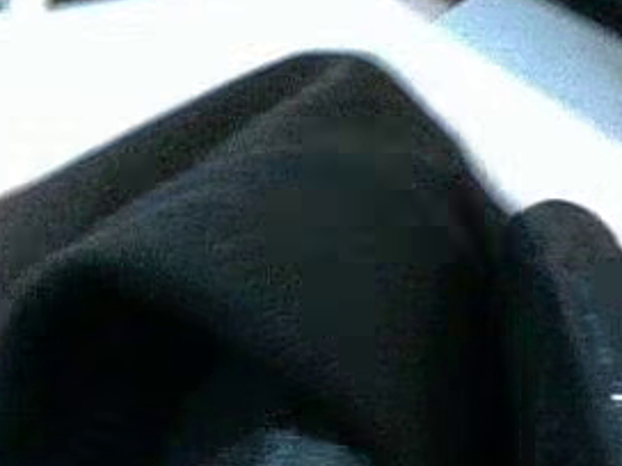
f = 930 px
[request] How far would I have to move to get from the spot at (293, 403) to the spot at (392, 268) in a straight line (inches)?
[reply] About 0.6 in
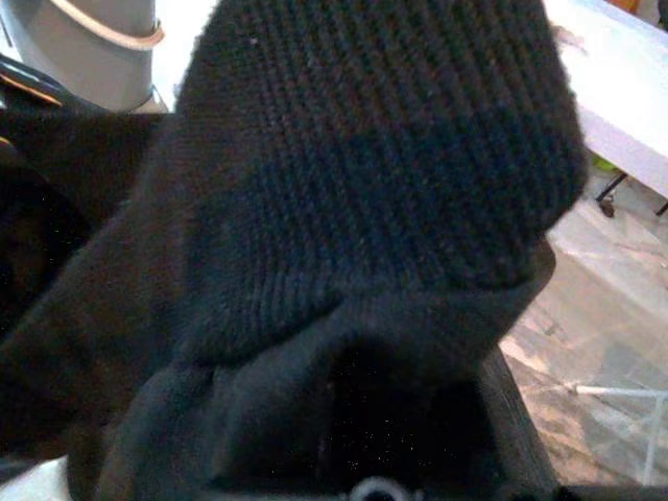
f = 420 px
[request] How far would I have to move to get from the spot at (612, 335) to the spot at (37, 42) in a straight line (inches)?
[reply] About 60.1 in
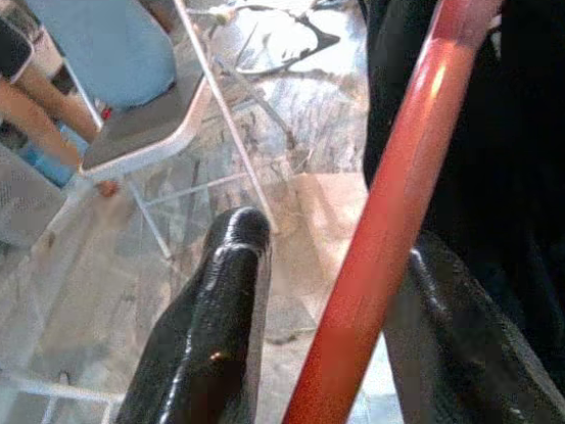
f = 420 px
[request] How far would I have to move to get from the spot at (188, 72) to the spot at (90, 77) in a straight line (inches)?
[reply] About 9.9 in
